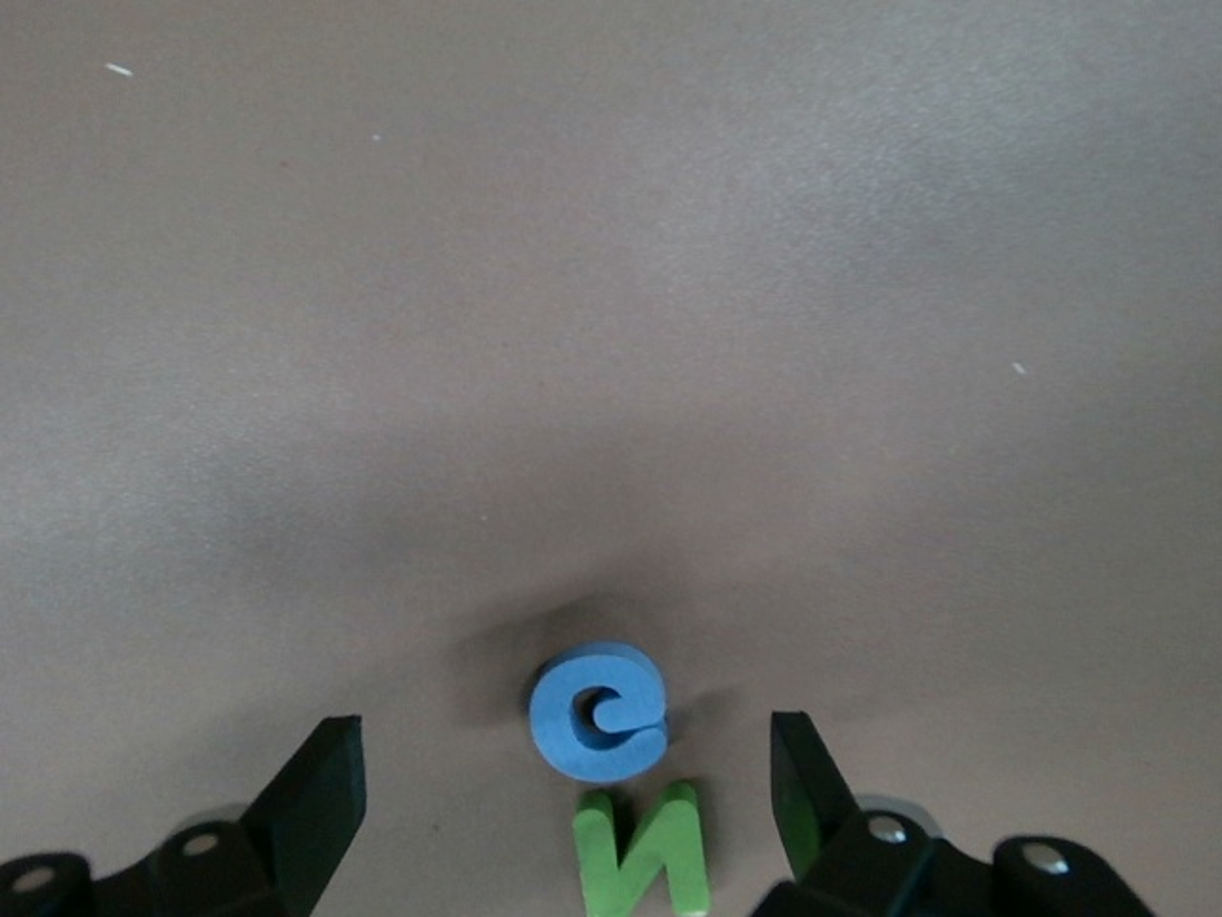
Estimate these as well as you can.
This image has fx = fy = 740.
In reality, the blue curled letter at (621, 746) is 0.031 m wide.
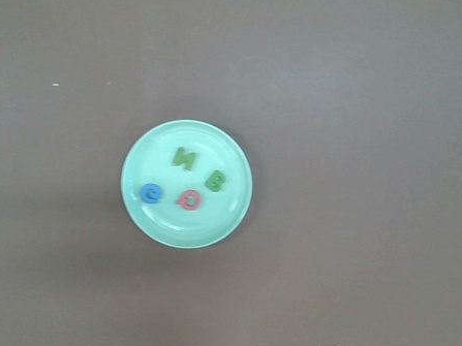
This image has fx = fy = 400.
In reality, the green plate at (187, 179) is 0.201 m wide.
